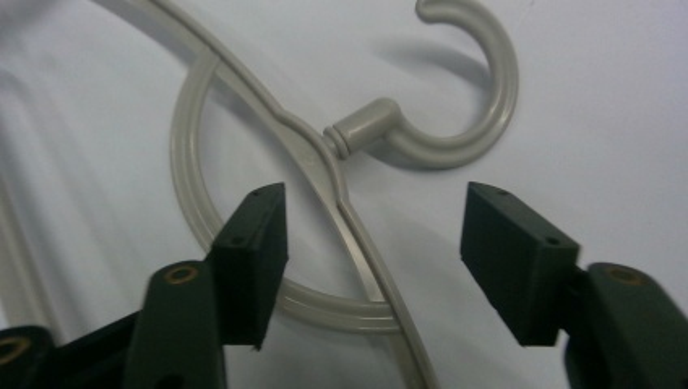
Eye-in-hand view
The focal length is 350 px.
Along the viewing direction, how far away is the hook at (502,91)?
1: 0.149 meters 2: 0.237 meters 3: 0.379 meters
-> 1
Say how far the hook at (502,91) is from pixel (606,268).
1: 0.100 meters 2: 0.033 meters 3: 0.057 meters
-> 1
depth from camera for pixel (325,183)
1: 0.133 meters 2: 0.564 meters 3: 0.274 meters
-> 1
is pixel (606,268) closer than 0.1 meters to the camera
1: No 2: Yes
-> 2
